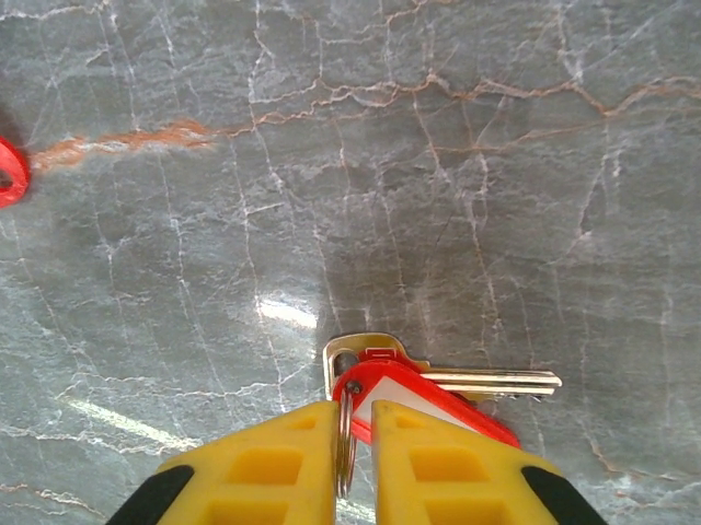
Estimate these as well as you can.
Compute the norm of the vector from the red-tagged key at pixel x=438, y=392 to the spot at x=408, y=102.
1. 13 centimeters
2. 6 centimeters
Answer: 2. 6 centimeters
In this picture, how far from the camera is the red-tagged key at pixel x=438, y=392?
1. 6 centimeters
2. 10 centimeters
3. 4 centimeters
Answer: 2. 10 centimeters
I want to know how far the spot at x=562, y=158 is from the camera.
1. 12 centimeters
2. 8 centimeters
Answer: 2. 8 centimeters
Work out how far the spot at x=479, y=323 is from the spot at x=470, y=117.
1. 7 centimeters
2. 4 centimeters
Answer: 2. 4 centimeters
I'd like to know the distance between the spot at x=605, y=95 and the spot at x=417, y=435.
1. 7 centimeters
2. 3 centimeters
Answer: 1. 7 centimeters
What's the depth of the spot at x=479, y=323 in this frame?
1. 38 centimeters
2. 19 centimeters
3. 9 centimeters
Answer: 3. 9 centimeters
Camera distance of the spot at x=417, y=435?
1. 15 centimeters
2. 3 centimeters
3. 7 centimeters
4. 32 centimeters
Answer: 3. 7 centimeters
Looking at this photo, what's the depth of the spot at x=605, y=95?
1. 8 centimeters
2. 5 centimeters
Answer: 1. 8 centimeters
